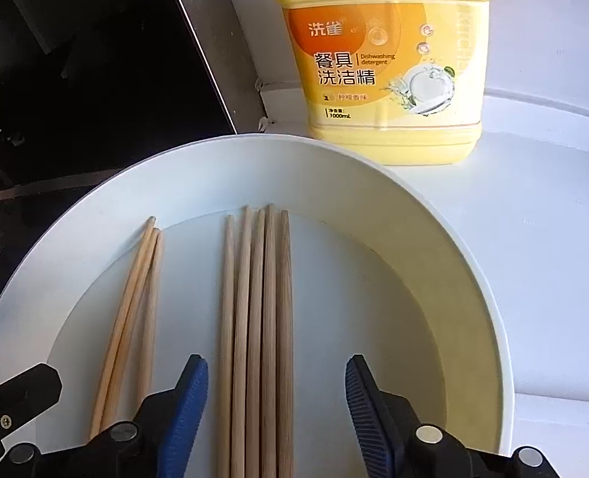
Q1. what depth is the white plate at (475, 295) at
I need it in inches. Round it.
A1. approximately 5 in

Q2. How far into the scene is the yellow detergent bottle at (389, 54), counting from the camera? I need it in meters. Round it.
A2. approximately 0.20 m

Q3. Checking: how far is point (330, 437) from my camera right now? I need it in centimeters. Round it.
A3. approximately 15 cm

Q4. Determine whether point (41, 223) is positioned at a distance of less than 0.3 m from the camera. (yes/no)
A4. no

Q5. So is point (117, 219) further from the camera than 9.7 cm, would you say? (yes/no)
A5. yes

